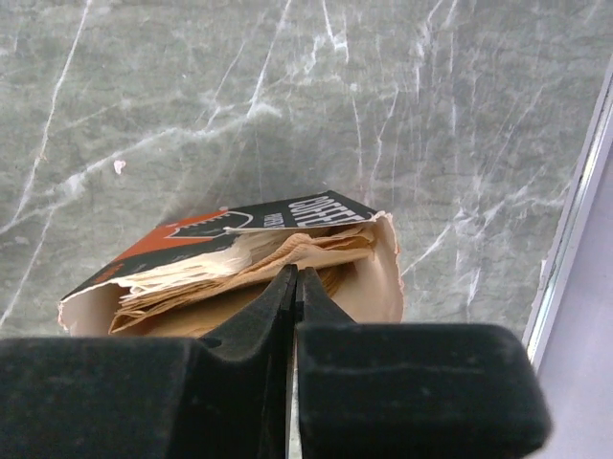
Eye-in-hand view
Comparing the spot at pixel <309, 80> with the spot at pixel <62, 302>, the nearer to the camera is the spot at pixel <62, 302>.
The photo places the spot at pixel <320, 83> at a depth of 26.2 centimeters.
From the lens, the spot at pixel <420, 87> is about 27.0 centimeters away.
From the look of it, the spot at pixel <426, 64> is 26.8 centimeters from the camera.
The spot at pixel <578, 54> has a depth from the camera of 27.8 centimeters.
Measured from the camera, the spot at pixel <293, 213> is 21.0 centimeters away.
